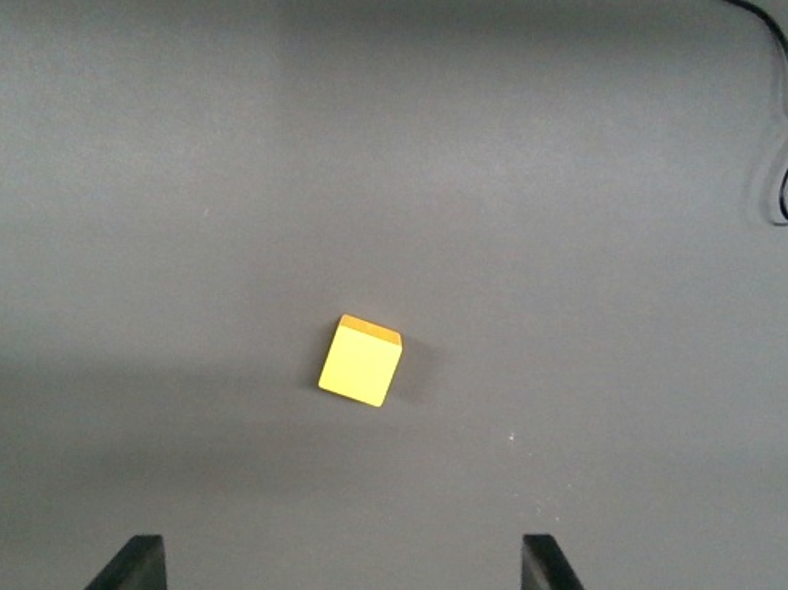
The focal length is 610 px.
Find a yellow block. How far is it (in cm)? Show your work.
Pixel: (364, 350)
Edge pixels: (329, 349), (393, 372)
Span in pixels = sqrt((393 - 329)**2 + (372 - 349)**2) = 68 px
Actual span ~ 5.0 cm
Distance = focal length * actual span / span in pixels = 610 * 5.0 / 68 = 44.9 cm
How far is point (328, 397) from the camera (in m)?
0.510
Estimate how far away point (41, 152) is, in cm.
46.9
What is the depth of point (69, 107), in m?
0.462
